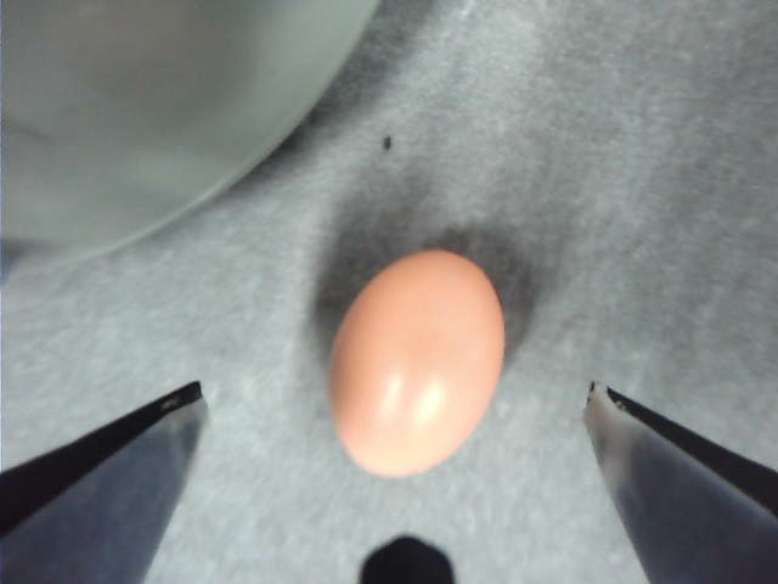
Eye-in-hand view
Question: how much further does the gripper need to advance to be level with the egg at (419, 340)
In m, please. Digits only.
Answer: 0.005

